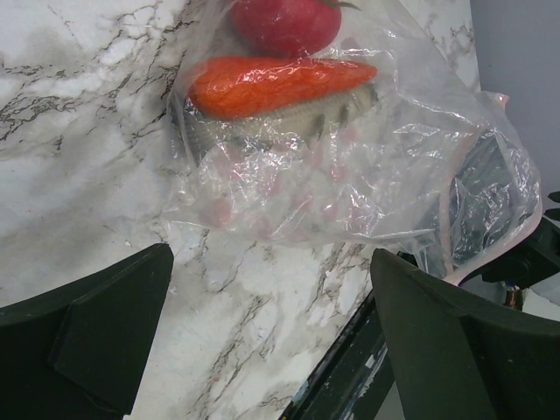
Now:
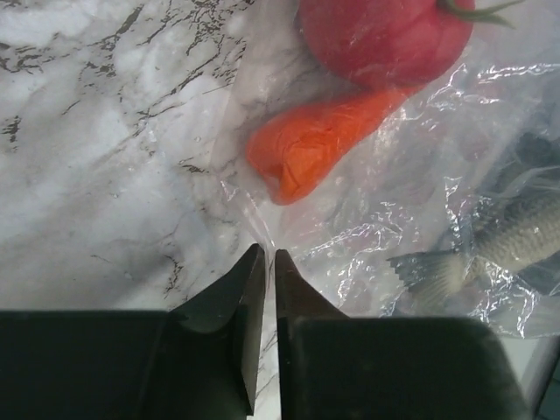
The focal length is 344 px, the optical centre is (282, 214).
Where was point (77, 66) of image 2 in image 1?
[95, 107]
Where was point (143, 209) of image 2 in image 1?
[136, 197]
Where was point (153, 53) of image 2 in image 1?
[139, 99]
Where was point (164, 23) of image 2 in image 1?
[145, 81]
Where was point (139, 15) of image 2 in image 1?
[130, 78]
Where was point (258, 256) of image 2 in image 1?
on the gripper
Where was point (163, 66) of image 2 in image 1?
[146, 106]
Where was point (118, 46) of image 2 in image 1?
[118, 95]
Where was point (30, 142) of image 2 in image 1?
[68, 150]
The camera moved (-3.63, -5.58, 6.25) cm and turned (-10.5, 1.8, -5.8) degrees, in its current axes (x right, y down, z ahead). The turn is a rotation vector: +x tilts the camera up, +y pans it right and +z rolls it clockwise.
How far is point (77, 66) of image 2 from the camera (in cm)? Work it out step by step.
Same point in image 1: (95, 107)
Lens distortion: small
Corrected for the turn = (95, 107) rotated by (10.5, -1.8, 5.8) degrees = (80, 8)
Disparity in y = 8 - 66 = -58 px
Pixels from centre = 8 - 214 = -206 px
Depth = (focal length × move down - pixels from centre × move ahead) / disparity = (344 × (-5.58) - (-206) × 6.25) / (-58) = (-1919.52 - (-1287.5)) / (-58) = -632.02 / (-58) = 10.9 cm
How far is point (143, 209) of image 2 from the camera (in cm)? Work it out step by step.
Same point in image 1: (136, 197)
Lens distortion: small
Corrected for the turn = (136, 197) rotated by (10.5, -1.8, 5.8) degrees = (124, 116)
Disparity in y = 116 - 209 = -93 px
Pixels from centre = 116 - 214 = -98 px
Depth = (focal length × move down - pixels from centre × move ahead) / disparity = (344 × (-5.58) - (-98) × 6.25) / (-93) = (-1919.52 - (-612.5)) / (-93) = -1307.02 / (-93) = 14.1 cm
